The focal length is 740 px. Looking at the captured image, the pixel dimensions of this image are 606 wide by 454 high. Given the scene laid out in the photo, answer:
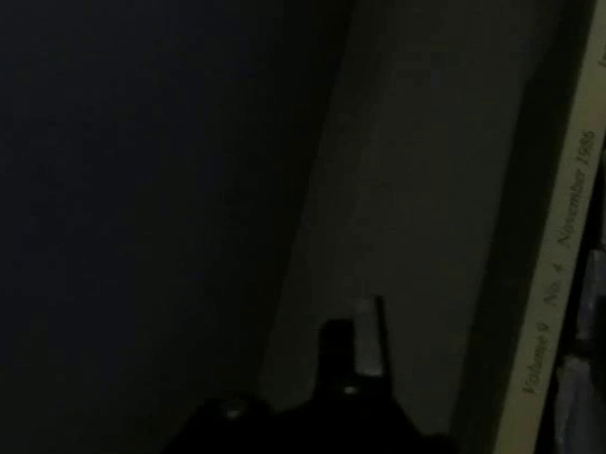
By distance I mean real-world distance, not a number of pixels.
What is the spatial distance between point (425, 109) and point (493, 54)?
0.039 metres

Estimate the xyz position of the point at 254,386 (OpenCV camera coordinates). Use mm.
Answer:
(-21, 71, 332)

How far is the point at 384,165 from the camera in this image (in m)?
0.340

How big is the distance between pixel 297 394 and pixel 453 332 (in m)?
0.076

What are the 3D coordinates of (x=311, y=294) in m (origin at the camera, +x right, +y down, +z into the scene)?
(0.005, 0.031, 0.342)

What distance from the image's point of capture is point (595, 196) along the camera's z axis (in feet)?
0.567

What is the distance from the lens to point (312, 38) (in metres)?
0.292

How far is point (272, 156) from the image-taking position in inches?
10.84

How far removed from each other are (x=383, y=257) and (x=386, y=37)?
102 millimetres

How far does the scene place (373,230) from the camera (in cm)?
33.8

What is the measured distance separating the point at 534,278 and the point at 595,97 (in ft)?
0.146

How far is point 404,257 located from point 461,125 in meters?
0.065

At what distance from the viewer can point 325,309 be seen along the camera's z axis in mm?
340

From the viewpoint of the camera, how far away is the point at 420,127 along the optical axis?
0.338 m

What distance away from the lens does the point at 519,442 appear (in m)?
0.169

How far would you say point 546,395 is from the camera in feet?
0.566

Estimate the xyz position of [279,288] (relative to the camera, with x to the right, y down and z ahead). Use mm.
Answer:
(-10, 28, 334)
